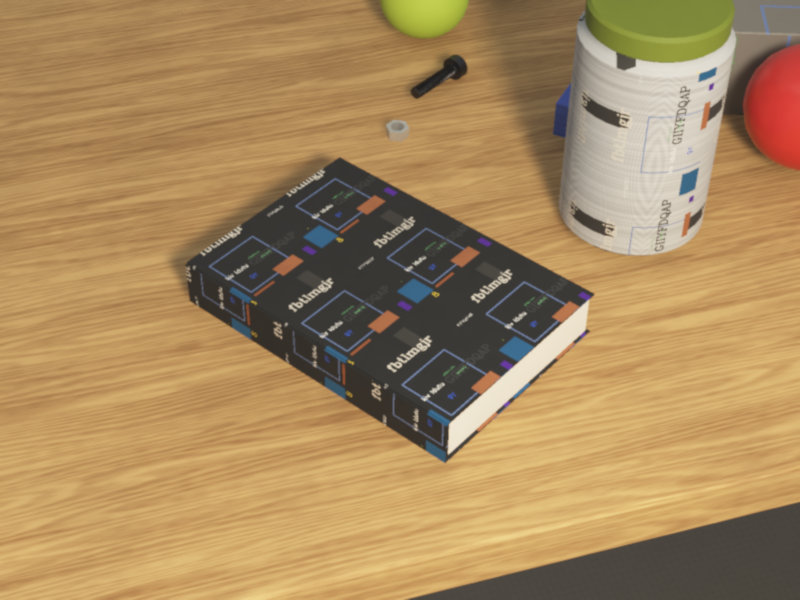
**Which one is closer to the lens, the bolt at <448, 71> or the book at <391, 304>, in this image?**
The book is nearer the lens.

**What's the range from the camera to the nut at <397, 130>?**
The nut at <397, 130> sits about 945 mm away.

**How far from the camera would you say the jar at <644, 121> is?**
Estimated at 790 mm.

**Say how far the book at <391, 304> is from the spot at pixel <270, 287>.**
They're about 65 mm apart.

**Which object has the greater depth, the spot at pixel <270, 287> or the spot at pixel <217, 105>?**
The farther one is the spot at pixel <217, 105>.

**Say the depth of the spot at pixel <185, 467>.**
Somewhere near 741 mm.

